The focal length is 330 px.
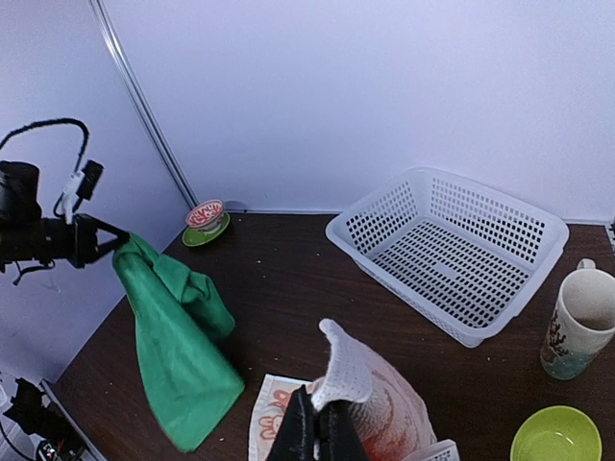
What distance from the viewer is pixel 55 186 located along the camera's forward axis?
62.9 centimetres

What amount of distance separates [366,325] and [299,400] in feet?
1.482

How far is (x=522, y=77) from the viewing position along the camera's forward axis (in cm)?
43.5

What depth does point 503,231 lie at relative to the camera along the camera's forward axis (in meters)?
0.512

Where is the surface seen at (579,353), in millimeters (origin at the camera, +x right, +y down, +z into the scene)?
(309, 145, 268)

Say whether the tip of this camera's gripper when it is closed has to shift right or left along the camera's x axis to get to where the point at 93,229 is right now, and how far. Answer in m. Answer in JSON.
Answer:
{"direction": "left", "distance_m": 0.307}

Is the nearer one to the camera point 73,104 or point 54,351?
point 54,351

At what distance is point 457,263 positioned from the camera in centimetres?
54.0

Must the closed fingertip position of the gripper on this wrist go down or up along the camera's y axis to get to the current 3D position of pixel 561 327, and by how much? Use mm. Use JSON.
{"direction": "down", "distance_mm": 58}

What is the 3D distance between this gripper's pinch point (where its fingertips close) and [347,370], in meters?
0.015

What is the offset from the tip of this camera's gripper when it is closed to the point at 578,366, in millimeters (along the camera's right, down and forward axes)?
(329, 117, 193)

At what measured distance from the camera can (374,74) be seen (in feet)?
1.828

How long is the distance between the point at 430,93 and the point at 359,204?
24.7cm

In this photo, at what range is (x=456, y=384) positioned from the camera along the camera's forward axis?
0.381 m

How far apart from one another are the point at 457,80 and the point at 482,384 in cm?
49.1

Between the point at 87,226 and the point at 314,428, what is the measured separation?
0.432m

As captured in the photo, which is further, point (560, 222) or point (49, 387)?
point (49, 387)

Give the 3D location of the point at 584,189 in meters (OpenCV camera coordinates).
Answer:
(0.545, -0.077, 0.490)

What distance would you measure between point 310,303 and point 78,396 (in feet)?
1.866

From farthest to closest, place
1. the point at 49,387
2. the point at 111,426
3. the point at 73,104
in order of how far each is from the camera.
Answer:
the point at 73,104 → the point at 49,387 → the point at 111,426

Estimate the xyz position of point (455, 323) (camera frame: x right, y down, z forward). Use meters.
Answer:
(0.170, 0.112, 0.349)

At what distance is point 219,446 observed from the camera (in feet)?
1.307

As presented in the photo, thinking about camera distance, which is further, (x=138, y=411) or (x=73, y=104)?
(x=73, y=104)

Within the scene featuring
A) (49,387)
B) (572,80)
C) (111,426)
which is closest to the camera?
(572,80)

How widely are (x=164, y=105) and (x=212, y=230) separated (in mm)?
390

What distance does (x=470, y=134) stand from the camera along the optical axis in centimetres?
54.8

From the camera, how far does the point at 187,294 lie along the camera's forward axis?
0.476 m
